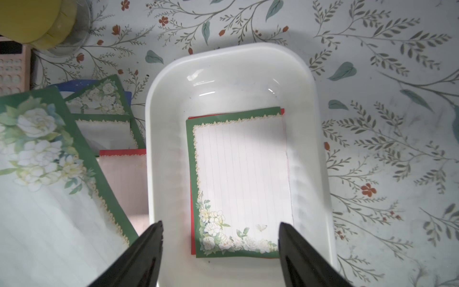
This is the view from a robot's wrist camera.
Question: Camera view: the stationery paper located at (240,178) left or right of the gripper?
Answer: Right!

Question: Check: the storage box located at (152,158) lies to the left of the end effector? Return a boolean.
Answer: true

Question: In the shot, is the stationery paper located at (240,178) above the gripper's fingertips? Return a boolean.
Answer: True.

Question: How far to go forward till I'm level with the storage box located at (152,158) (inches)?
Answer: Around 3 inches forward.

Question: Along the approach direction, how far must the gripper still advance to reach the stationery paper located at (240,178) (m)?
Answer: 0.10 meters.

